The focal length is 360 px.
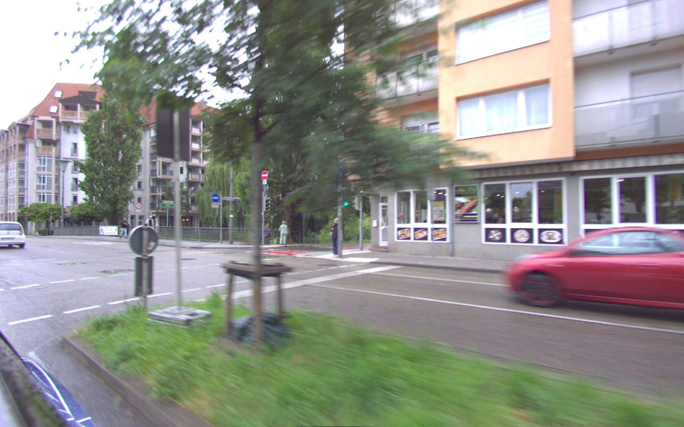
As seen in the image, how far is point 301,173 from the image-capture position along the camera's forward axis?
2971 centimetres

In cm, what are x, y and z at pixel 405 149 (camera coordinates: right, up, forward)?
(48, 43, 251)

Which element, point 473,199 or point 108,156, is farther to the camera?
point 108,156

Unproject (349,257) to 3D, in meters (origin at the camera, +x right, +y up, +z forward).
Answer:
(0.61, -2.08, 16.95)

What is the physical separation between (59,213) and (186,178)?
19.4m

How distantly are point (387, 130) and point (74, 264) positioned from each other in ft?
51.1

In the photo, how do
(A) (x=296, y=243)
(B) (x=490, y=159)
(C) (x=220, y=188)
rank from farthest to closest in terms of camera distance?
(C) (x=220, y=188)
(A) (x=296, y=243)
(B) (x=490, y=159)

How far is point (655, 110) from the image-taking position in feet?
35.5

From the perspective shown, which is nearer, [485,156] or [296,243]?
[485,156]

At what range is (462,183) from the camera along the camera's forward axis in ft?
10.0

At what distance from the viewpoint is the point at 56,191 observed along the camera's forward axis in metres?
55.7

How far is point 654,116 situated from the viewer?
418 inches

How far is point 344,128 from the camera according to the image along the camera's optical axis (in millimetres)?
2699

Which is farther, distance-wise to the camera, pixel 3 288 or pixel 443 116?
pixel 3 288

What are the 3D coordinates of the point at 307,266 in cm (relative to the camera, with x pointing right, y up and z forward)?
(-112, -202, 1360)

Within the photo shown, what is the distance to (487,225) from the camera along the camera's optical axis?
559 inches

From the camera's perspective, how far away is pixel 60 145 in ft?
186

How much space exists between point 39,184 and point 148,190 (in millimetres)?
15343

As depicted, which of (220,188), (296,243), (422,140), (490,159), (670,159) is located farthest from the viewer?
(220,188)

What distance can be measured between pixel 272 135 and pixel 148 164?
66.8 m

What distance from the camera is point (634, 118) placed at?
429 inches

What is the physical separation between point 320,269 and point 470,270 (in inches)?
202

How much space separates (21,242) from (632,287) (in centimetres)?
2547
